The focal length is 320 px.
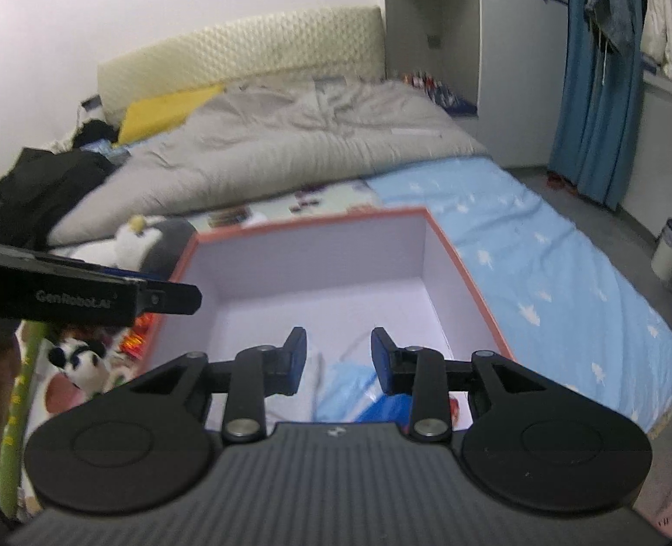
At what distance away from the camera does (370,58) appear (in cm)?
160.6

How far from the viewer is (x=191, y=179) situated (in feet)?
2.084

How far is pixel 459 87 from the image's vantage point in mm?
1611

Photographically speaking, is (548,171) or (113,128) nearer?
(113,128)

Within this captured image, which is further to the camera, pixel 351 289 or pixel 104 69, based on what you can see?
pixel 104 69

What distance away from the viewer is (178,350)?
1.024ft

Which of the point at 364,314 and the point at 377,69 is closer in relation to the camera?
the point at 364,314

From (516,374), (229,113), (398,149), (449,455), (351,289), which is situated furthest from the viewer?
(229,113)

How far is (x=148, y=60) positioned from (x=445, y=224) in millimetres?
1951

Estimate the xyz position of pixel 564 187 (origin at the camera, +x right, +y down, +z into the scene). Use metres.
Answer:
(1.569, -0.563, 1.737)

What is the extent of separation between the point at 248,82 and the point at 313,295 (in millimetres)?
1683

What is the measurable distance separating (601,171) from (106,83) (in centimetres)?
316.1

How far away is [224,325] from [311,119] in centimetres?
70.6

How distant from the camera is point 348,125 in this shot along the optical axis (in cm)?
90.5

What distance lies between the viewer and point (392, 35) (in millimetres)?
1547

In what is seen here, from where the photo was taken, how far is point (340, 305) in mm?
435

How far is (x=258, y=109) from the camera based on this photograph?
1.013 meters

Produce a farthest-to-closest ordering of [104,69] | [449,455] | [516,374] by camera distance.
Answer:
[104,69]
[516,374]
[449,455]

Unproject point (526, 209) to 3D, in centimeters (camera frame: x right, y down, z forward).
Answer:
(40.7, -13.2, 59.0)

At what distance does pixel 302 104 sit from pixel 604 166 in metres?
1.814

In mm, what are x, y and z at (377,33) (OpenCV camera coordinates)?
(246, -1421, 1514)

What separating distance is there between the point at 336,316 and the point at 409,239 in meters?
0.139

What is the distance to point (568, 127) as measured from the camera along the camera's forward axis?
5.147 ft
